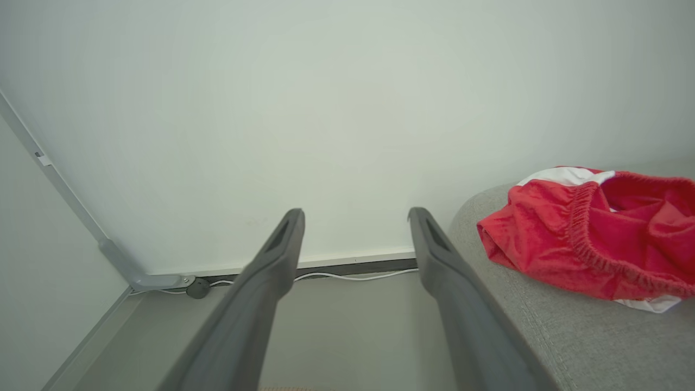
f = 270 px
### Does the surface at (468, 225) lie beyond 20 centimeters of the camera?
Yes

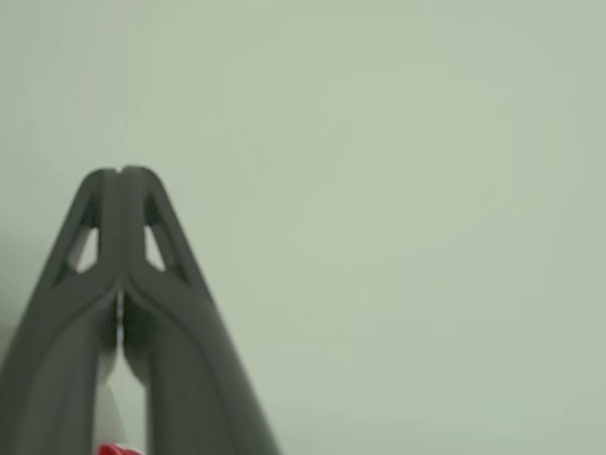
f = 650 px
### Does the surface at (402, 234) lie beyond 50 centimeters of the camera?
Yes

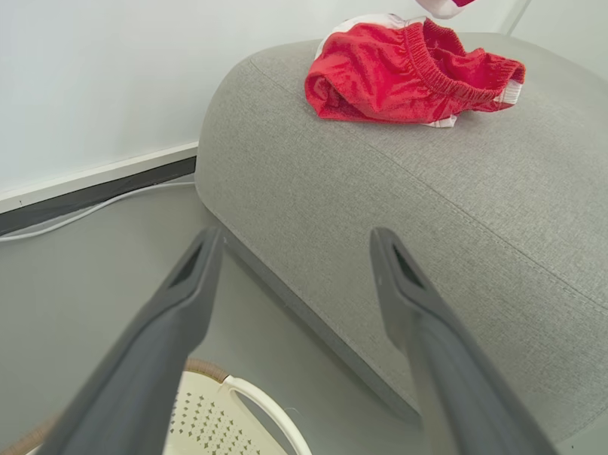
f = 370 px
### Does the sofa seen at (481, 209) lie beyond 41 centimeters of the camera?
No

